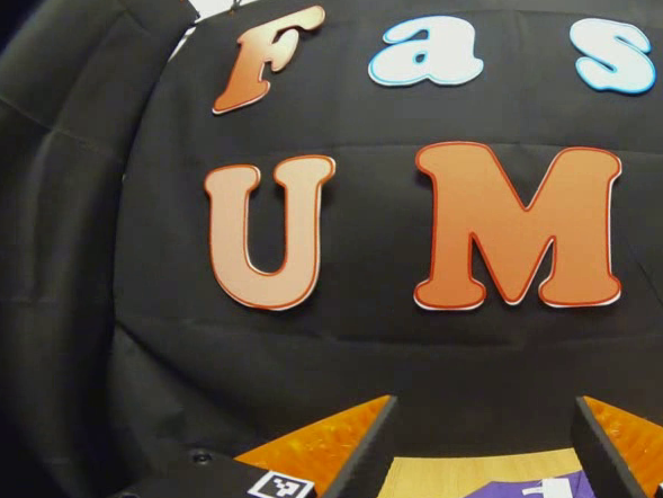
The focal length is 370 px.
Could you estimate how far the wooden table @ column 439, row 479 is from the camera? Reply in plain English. Looks like 583mm.
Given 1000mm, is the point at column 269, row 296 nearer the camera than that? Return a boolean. true
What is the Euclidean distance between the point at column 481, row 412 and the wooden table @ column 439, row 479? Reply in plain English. They're about 193mm apart.
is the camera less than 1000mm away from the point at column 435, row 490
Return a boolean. true
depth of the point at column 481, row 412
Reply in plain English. Its depth is about 615mm.
